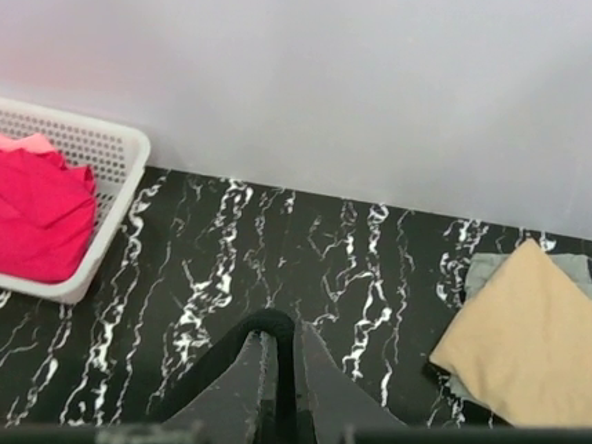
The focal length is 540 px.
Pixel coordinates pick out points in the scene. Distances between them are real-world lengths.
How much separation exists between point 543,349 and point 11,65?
763 mm

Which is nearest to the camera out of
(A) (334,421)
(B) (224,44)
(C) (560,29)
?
(A) (334,421)

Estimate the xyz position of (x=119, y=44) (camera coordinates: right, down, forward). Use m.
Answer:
(-0.212, -0.212, 0.662)

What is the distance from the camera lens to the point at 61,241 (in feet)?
2.287

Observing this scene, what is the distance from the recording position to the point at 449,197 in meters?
0.794

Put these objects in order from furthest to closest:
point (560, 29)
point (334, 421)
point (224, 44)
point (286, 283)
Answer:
point (286, 283) > point (224, 44) > point (560, 29) > point (334, 421)

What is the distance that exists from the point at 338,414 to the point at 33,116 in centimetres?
77.8

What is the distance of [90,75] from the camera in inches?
27.89

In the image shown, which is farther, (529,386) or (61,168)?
(61,168)

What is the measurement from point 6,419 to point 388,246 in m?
0.538

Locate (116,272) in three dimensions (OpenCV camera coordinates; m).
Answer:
(-0.242, 0.069, 0.725)

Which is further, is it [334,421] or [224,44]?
[224,44]

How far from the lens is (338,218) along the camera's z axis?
805 mm

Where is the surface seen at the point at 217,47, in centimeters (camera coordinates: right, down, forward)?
(-9.2, -20.2, 64.5)

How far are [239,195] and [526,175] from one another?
405 mm

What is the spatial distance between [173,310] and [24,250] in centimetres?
20.5

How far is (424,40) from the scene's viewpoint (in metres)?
0.595

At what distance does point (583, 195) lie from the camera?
2.448 ft

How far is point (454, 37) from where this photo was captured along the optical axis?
588 millimetres

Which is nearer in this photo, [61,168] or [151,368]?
[151,368]

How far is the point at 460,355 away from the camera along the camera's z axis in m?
0.648

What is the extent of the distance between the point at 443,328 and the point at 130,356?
0.406 meters

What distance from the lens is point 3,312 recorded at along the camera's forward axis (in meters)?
0.679
